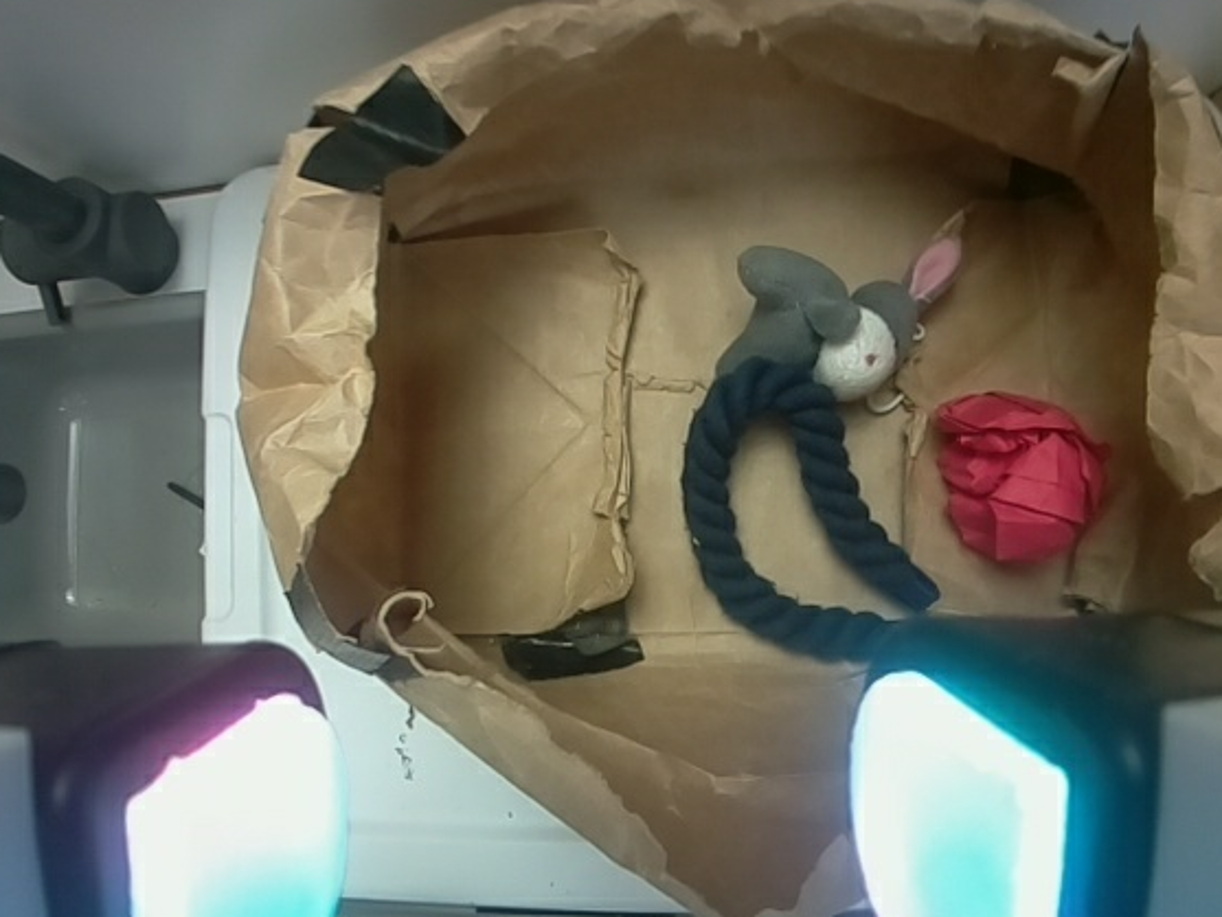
A grasp on the crumpled red ball requires a jaw opening of about 5 cm.
Between the grey plush bunny and the flattened brown paper bag, the one closer to the camera is the grey plush bunny.
The distance from the flattened brown paper bag at [492, 424] to the grey plush bunny at [832, 317] is 13 cm.
